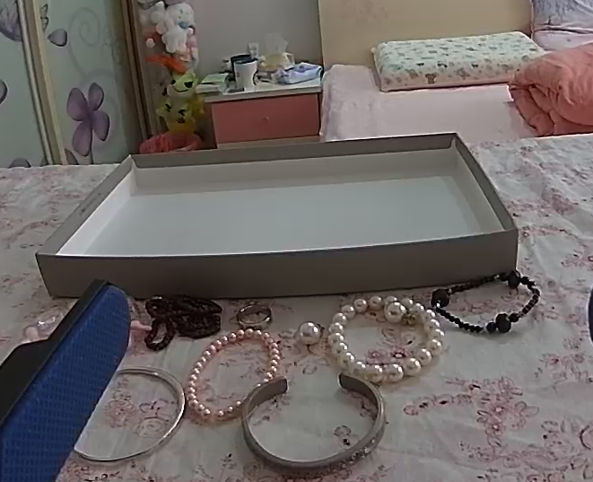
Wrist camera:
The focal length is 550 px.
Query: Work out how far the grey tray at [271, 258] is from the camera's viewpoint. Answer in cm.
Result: 34.4 centimeters
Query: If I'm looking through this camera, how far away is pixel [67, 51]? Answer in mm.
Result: 1815 millimeters
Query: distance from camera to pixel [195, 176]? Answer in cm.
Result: 54.2 centimeters
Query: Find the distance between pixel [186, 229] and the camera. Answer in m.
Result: 0.462 meters
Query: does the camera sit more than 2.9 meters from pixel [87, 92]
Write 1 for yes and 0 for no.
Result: 0
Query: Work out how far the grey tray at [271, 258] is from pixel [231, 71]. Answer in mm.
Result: 2077 millimeters
